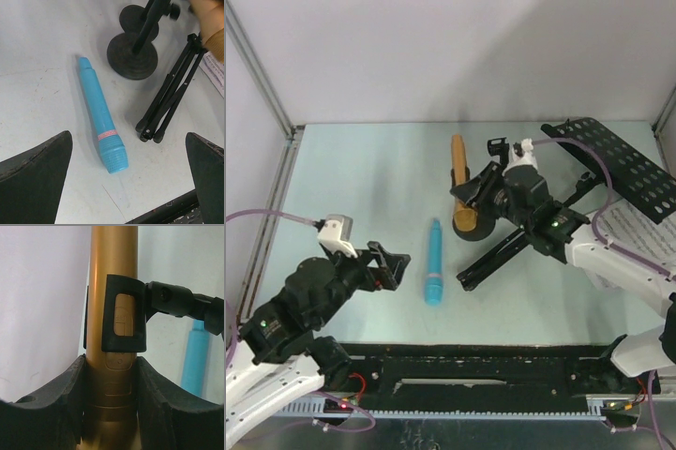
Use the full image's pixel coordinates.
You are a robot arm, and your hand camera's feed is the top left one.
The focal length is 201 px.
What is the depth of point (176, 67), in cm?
46.9
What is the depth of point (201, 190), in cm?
11.7
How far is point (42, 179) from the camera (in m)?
0.10
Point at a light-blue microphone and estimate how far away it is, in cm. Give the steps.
Location: (103, 121)
Opposite edges: (85, 57), (118, 171)
Apparent span = sqrt((118 - 85)^2 + (171 - 57)^2) = 119 px
Physical span ≈ 22.9 cm
Distance from the camera = focal length * physical span / apparent span = 201 * 22.9 / 119 = 38.7 cm
